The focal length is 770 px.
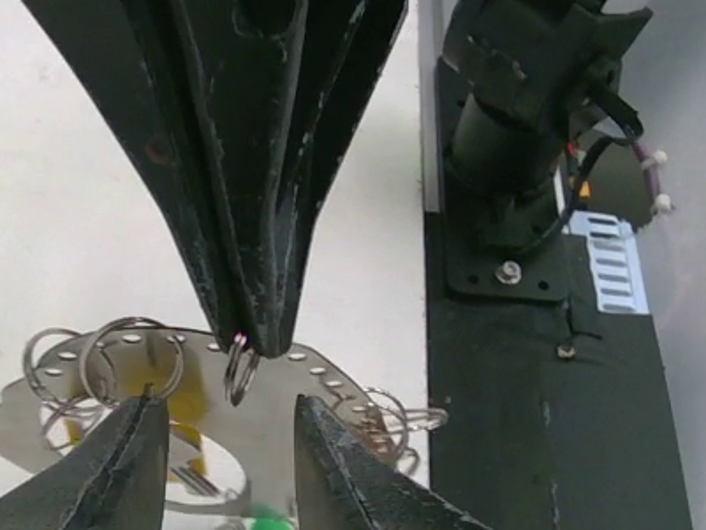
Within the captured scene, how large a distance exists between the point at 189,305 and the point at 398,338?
0.12 meters

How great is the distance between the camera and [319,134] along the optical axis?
149 mm

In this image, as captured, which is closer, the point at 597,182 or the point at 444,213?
the point at 444,213

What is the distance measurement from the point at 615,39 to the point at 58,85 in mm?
336

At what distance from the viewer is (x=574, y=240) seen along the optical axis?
0.48m

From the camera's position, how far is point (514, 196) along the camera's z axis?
18.85 inches

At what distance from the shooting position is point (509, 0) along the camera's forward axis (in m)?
0.39

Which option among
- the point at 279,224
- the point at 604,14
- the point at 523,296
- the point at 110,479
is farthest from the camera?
the point at 523,296

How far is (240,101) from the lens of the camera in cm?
11.2

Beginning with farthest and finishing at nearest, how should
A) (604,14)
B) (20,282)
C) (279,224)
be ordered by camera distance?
(20,282)
(604,14)
(279,224)

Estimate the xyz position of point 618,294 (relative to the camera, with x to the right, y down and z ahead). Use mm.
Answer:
(150, 18, 468)

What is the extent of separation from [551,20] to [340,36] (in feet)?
0.90

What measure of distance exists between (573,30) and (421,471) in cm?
22.1

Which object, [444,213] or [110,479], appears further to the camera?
[444,213]

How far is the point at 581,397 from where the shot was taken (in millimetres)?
425

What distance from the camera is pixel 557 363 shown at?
434 mm

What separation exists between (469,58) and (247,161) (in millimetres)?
311

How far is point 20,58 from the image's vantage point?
50.6 cm

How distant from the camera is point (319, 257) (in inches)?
17.53

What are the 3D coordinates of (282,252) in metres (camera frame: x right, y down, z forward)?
(-0.014, -0.002, 0.145)

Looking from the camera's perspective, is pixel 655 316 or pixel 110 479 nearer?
pixel 110 479

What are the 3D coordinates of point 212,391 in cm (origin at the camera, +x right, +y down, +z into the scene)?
(-3.1, 2.8, 16.6)

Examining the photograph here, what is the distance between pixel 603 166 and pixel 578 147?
2.1cm
